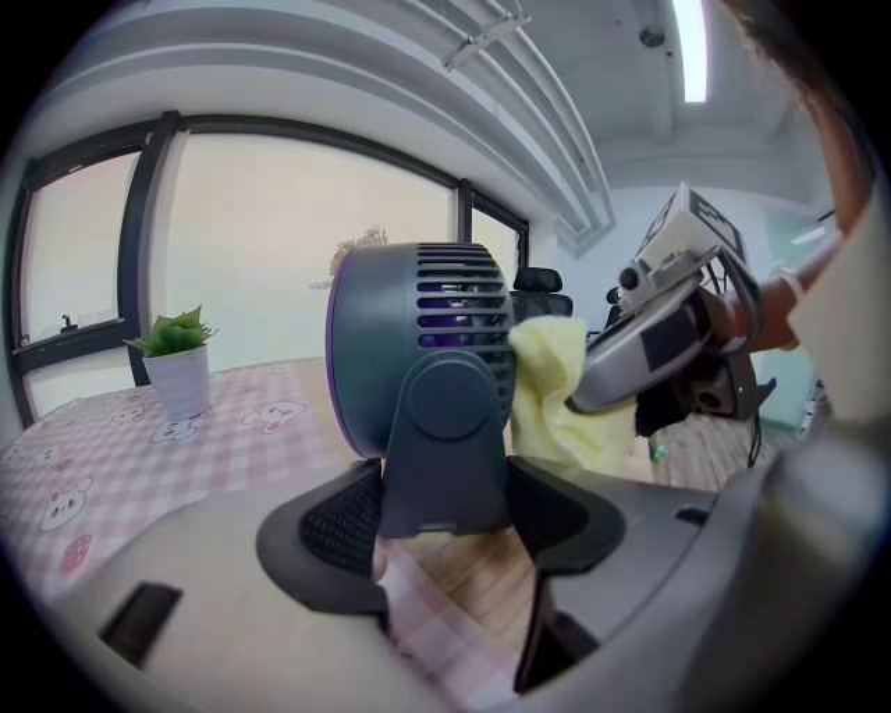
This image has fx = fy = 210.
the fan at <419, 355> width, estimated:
3 inches.
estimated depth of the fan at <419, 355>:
2 inches.
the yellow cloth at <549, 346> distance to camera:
3 inches.
